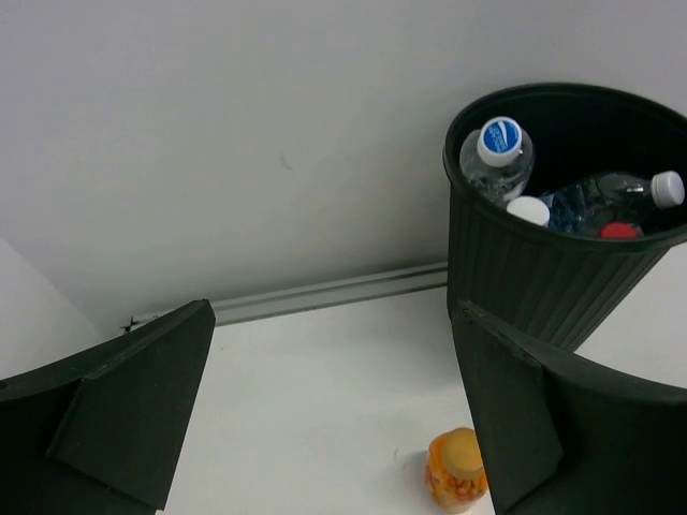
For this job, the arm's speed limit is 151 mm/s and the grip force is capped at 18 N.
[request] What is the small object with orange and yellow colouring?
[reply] It looks like a small container with a yellowish-orange lid.
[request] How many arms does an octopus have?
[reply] Eight
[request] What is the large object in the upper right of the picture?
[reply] It is a dark ribbed bin.
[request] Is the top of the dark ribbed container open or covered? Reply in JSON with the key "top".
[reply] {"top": "open"}
[request] Could you estimate how far the spot seen at (x=323, y=293) is from the camera?
[reply] 65.1 cm.
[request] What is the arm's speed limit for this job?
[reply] 151 mm/s
